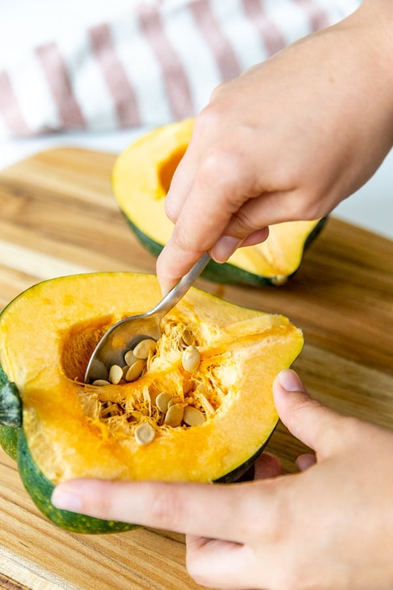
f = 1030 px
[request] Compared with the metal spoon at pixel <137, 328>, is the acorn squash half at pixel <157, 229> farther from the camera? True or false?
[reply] true
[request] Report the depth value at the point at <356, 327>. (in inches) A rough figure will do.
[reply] 20 in
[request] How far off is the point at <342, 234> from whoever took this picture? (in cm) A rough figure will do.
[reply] 57 cm
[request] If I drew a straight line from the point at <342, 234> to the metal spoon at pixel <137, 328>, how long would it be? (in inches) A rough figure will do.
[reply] 7 in
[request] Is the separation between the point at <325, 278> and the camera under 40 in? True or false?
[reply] true
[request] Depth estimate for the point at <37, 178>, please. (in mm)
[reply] 599 mm
